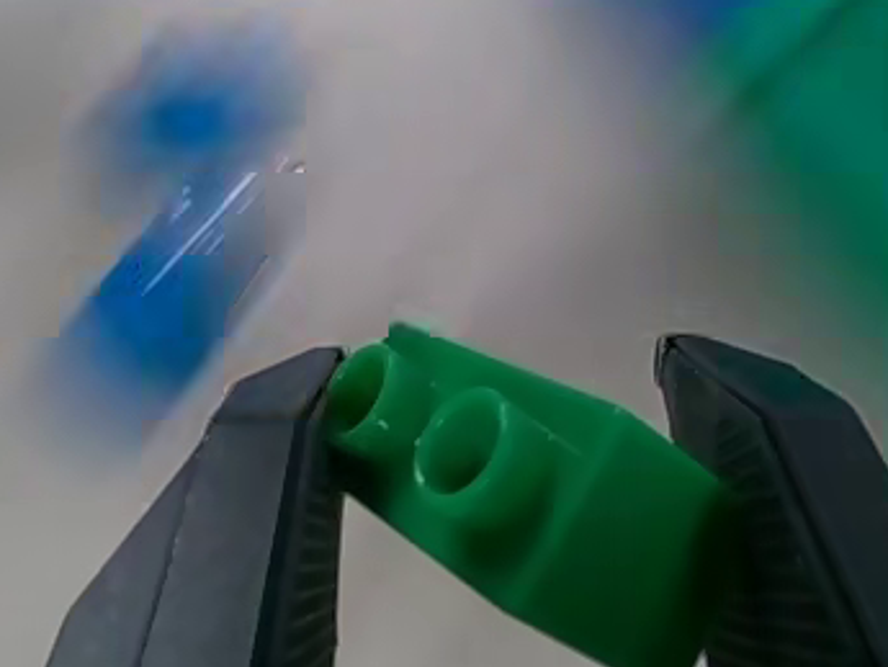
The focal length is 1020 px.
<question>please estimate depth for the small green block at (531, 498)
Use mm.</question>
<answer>~73 mm</answer>
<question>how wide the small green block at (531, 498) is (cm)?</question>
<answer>~1.7 cm</answer>
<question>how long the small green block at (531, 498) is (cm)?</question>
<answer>~3.7 cm</answer>
